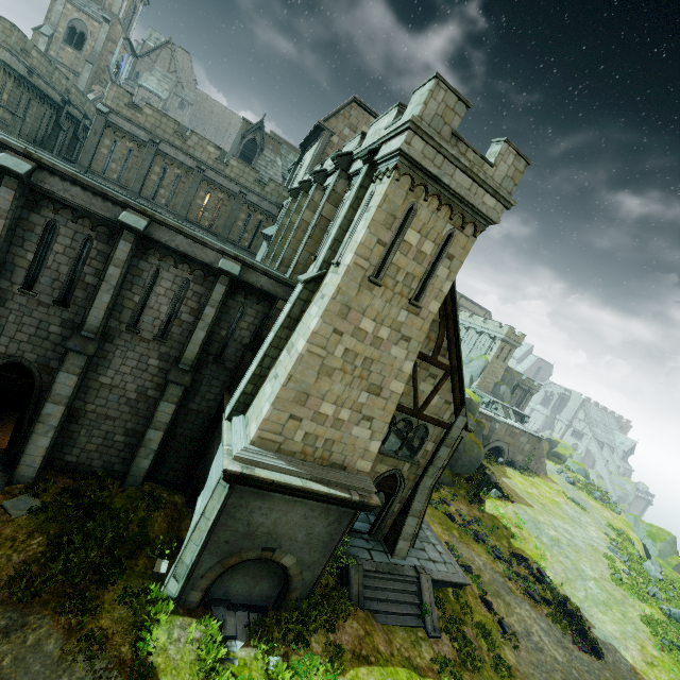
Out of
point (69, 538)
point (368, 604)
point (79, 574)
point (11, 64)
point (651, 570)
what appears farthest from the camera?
point (651, 570)

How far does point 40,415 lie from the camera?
11.4m

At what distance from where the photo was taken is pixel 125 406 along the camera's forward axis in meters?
13.0

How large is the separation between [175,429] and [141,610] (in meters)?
5.88

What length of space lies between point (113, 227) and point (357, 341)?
9.05 m

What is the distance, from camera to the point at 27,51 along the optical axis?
21.2 m

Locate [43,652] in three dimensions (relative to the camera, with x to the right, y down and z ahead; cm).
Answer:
(-697, 735, 798)

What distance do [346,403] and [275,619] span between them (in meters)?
7.75

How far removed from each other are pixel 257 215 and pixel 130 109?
33.4 feet

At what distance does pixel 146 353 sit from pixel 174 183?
1761cm

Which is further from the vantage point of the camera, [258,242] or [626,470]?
[626,470]

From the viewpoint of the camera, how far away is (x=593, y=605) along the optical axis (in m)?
22.5

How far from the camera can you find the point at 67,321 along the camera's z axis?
11.8 meters

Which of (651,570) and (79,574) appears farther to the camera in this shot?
(651,570)

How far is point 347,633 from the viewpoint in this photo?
469 inches

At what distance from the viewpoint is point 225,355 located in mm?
13773

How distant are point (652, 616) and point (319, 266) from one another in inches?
1264

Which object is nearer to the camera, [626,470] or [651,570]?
[651,570]

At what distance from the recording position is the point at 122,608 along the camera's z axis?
943 centimetres

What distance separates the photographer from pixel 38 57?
22.0 meters

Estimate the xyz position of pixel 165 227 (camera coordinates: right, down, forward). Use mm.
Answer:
(-6020, -3861, 11711)

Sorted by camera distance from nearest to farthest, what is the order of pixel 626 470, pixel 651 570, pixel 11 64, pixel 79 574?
1. pixel 79 574
2. pixel 11 64
3. pixel 651 570
4. pixel 626 470

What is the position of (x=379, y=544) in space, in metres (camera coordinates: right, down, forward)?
(1.88, 9.63, 16.02)
